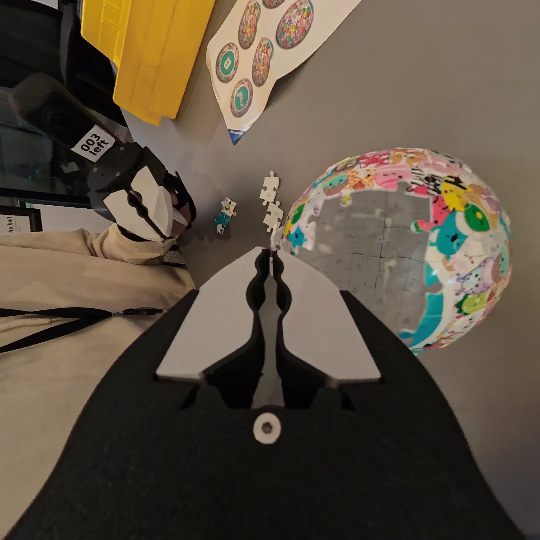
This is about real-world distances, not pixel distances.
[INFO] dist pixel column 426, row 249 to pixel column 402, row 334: 0.041 m.
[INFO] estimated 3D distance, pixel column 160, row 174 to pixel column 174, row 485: 0.264 m.
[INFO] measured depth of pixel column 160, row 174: 0.242 m.
